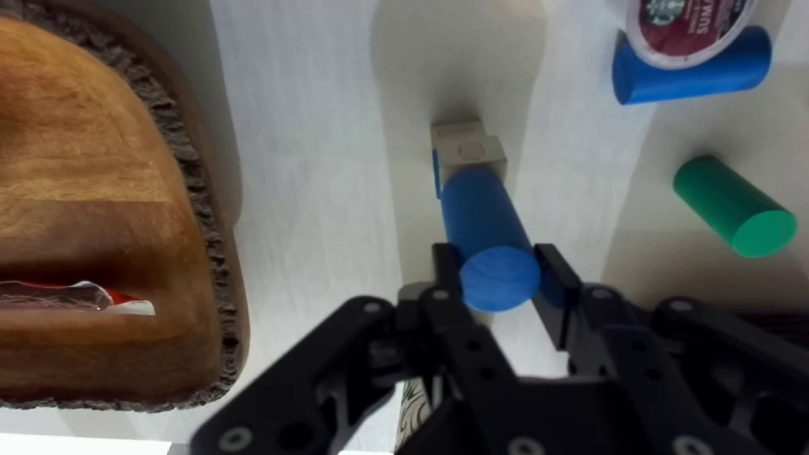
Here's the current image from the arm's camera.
1. The green block length? Reply in plain English.
Around 6.5 centimetres long.
2. What distance separates the green block from the camera? Reply in plain English.
I'd say 22.7 centimetres.
